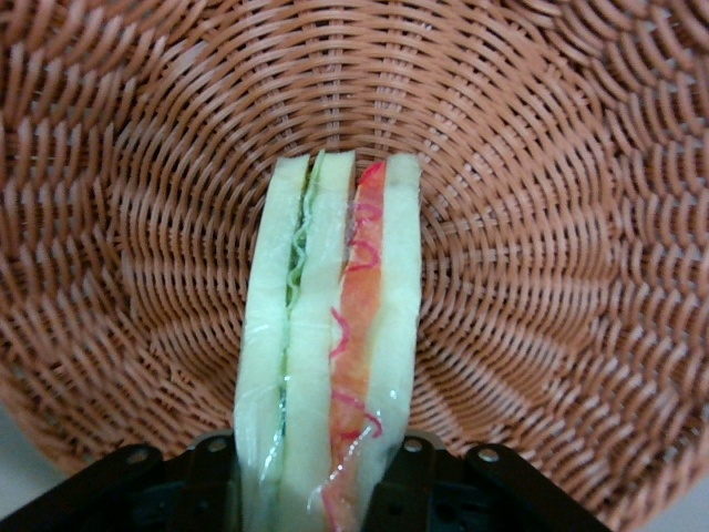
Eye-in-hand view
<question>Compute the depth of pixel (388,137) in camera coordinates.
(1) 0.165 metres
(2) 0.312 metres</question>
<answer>1</answer>
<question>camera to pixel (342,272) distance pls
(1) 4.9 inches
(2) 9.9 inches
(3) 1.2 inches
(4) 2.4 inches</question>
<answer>1</answer>
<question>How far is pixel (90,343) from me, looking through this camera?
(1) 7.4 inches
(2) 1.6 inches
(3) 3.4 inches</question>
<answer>1</answer>
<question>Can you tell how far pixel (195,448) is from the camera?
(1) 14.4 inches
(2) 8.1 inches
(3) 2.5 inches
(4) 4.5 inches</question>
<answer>4</answer>
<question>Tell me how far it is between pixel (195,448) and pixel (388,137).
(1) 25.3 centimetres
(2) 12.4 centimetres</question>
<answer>2</answer>
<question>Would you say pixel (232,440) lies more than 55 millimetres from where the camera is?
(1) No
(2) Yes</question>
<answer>2</answer>
